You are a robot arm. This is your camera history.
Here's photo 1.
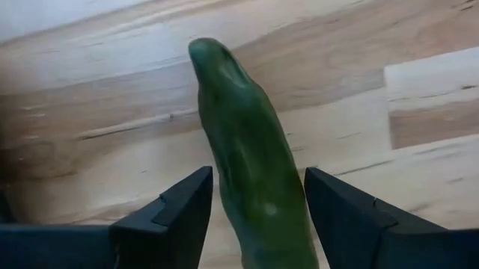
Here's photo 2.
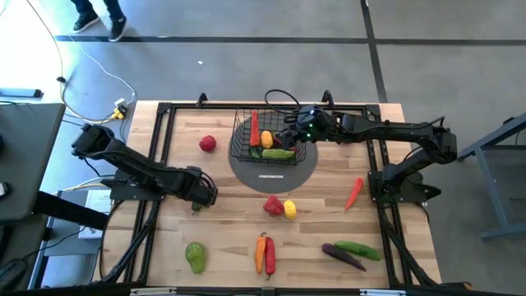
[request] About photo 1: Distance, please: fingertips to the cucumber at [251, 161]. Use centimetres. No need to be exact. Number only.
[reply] 1
